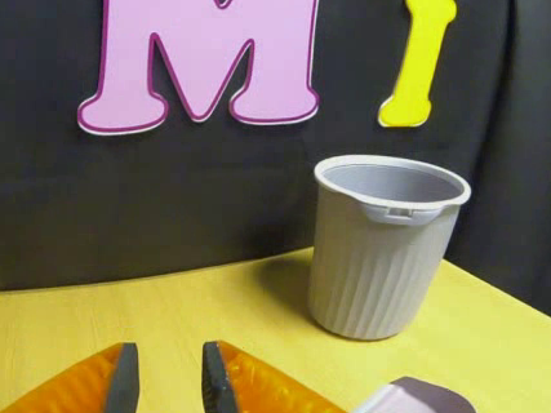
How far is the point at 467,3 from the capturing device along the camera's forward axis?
2.133 feet

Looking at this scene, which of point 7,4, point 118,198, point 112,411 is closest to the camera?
point 112,411

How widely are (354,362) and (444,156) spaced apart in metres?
0.502

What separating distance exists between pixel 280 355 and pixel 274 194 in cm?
25.6

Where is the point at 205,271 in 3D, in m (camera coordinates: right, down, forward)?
(-0.113, 0.125, 0.680)

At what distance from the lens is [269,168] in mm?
573

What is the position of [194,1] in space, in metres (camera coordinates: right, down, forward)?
(-0.079, -0.256, 0.400)

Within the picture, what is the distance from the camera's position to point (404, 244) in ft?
1.438

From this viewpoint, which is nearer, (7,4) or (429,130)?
(7,4)

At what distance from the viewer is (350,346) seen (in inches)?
20.98

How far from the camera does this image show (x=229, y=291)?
635mm

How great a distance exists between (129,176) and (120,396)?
0.404 meters

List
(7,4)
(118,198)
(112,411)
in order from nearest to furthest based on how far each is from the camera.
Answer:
(112,411), (7,4), (118,198)

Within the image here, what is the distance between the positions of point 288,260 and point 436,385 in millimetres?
379

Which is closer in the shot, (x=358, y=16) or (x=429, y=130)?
(x=358, y=16)

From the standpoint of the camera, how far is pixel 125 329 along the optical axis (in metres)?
0.516

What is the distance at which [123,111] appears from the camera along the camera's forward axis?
0.421 meters

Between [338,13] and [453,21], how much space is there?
29.1 cm

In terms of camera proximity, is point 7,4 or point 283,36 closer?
point 7,4

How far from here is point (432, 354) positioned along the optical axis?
0.519m

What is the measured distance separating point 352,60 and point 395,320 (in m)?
0.410

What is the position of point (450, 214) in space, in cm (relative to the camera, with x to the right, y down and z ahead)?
(20.6, 1.6, 45.1)

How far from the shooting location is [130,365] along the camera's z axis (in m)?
0.120
